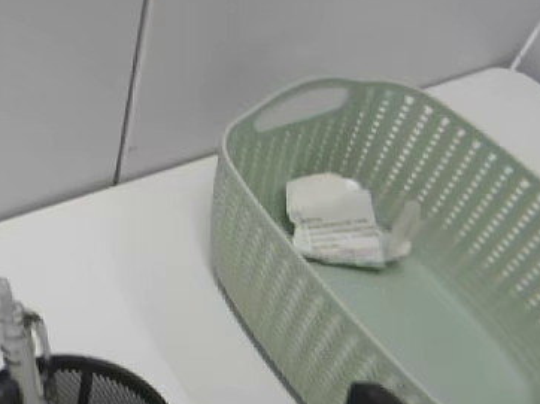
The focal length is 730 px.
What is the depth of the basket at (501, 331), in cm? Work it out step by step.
True span ~ 16.7 cm
Edges: (301, 401), (519, 162)
Span in the image = sqrt((519 - 301)**2 + (401 - 162)**2) = 323 px
Distance = focal length * true span / span in the image = 730 * 16.7 / 323 = 37.7 cm
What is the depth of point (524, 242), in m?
0.386
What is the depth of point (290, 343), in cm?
35.1
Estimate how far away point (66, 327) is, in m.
0.377
